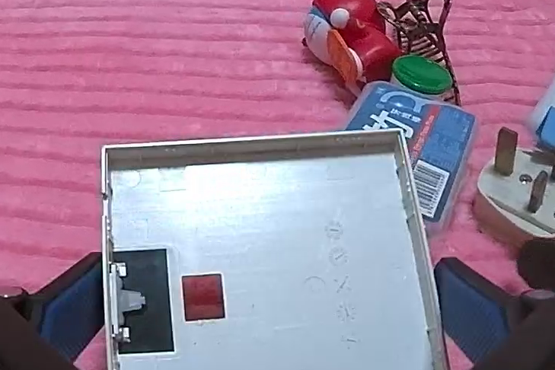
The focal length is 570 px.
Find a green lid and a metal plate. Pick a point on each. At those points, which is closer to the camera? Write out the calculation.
Green lid: pixel (418, 74), depth ≈ 26.7 cm
Metal plate: pixel (308, 228), depth ≈ 14.9 cm
Compare the depths: 14.9 < 26.7
Closer: metal plate
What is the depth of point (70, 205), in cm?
21.7
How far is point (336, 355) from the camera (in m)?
0.132
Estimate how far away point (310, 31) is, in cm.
30.3
